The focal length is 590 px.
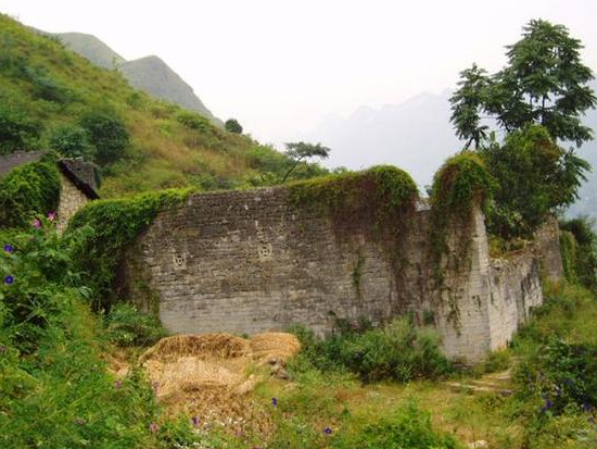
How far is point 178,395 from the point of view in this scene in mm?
7662

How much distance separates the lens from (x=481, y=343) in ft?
37.8

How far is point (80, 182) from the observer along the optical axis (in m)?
17.3

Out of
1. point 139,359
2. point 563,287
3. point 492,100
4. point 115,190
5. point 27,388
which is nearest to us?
point 27,388

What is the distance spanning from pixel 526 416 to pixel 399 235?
16.9 ft

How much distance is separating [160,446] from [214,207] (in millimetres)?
7480

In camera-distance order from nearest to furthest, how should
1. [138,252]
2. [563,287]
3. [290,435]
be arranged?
[290,435] < [138,252] < [563,287]

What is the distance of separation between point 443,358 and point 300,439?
6.57 m

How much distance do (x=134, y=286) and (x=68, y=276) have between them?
6929mm

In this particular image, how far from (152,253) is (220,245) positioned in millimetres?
1595

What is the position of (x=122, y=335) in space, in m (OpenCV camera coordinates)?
(-3.36, 2.11, 11.15)

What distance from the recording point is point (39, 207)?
1448 centimetres

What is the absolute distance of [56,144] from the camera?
2466cm

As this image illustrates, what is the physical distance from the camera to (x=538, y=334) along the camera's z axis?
43.6ft

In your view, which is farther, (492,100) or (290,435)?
(492,100)

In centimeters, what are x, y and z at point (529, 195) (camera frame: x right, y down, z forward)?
(707, -90, 1805)

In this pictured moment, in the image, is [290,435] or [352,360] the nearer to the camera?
[290,435]

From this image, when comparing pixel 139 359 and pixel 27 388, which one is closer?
pixel 27 388

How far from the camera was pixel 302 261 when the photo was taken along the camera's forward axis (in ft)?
40.6

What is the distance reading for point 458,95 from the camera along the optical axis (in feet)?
69.7

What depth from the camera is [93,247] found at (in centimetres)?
1309

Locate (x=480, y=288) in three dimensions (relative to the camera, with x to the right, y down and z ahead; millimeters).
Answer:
(3566, 1257, 11541)

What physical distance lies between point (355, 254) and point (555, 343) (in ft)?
13.3
